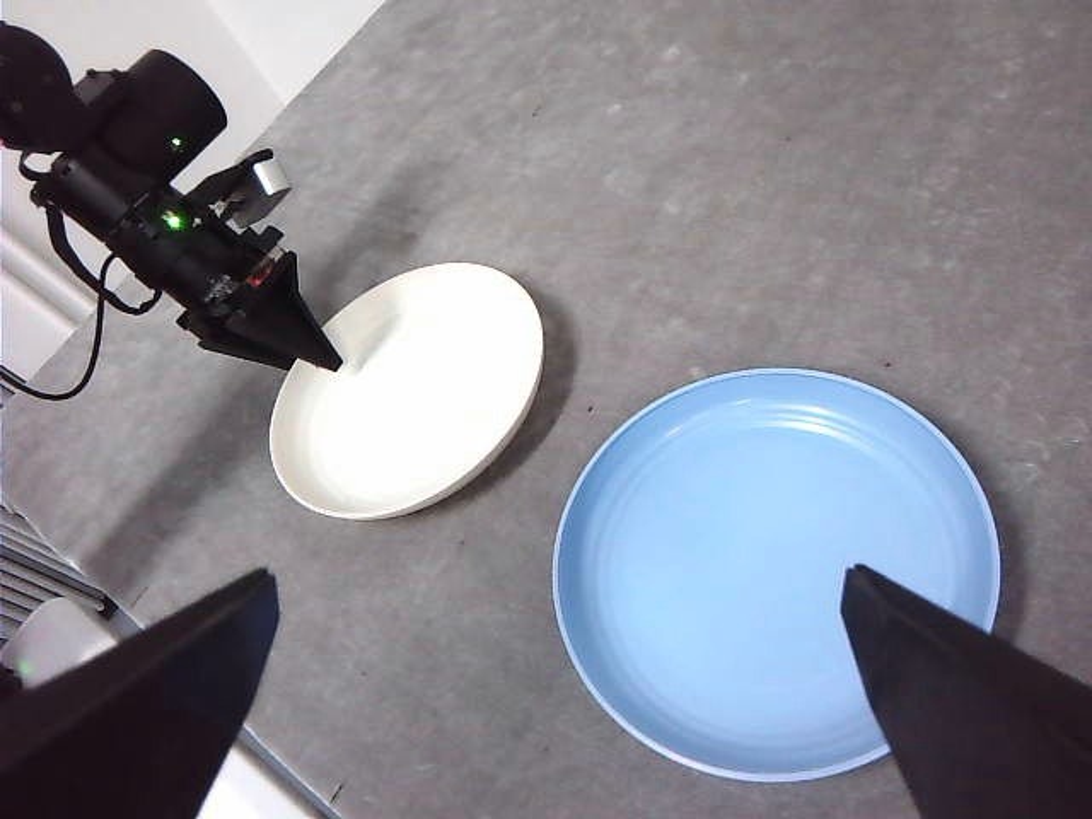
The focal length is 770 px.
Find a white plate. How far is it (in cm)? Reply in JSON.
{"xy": [381, 435], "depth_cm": 50.9}
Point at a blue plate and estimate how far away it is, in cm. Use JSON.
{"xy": [719, 521], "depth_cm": 38.7}
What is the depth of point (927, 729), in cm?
9.9
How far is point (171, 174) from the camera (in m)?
0.458
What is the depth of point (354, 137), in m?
0.747
